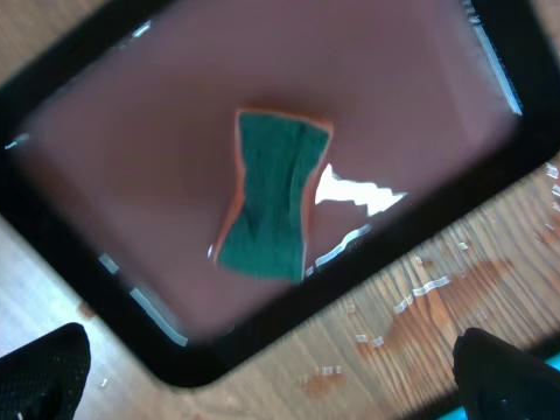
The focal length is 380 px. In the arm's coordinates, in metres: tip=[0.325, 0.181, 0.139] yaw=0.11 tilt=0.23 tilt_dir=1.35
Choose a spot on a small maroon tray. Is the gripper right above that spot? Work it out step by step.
Small maroon tray: at (5, 134)
Going straight down, the gripper lands at: (254, 213)
Offset right in the image ≈ -0.133 m
Offset up in the image ≈ 0.047 m
Image right, in the arm's axes = (cos(yaw), sin(yaw)) = (cos(0.11), sin(0.11)) = (0.994, 0.110)
Image up, in the arm's axes = (-sin(yaw), cos(yaw)) = (-0.110, 0.994)
Move = offset right · image right + offset up · image up = -0.133 · (0.994, 0.110) + 0.047 · (-0.110, 0.994) = (-0.137, 0.032) m
Target = tip + move = (0.325, 0.181) + (-0.137, 0.032) = (0.188, 0.213) m
Distance to move = √((-0.137)² + 0.032²) = 0.141 m
Lined up (within 0.02 m)? 0.141 ≥ 0.02, so no
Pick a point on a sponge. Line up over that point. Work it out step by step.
Sponge: at (272, 193)
Going straight down, the gripper lands at: (254, 213)
Offset right in the image ≈ 0.010 m
Offset up in the image ≈ 0.012 m
Image right, in the arm's axes = (cos(yaw), sin(yaw)) = (cos(0.11), sin(0.11)) = (0.994, 0.110)
Image up, in the arm's axes = (-sin(yaw), cos(yaw)) = (-0.110, 0.994)
Move = offset right · image right + offset up · image up = 0.010 · (0.994, 0.110) + 0.012 · (-0.110, 0.994) = (0.009, 0.013) m
Target = tip + move = (0.325, 0.181) + (0.009, 0.013) = (0.334, 0.194) m
Distance to move = √(0.009² + 0.013²) = 0.016 m
Lined up already (within 0.02 m)? 0.016 < 0.02, so yes
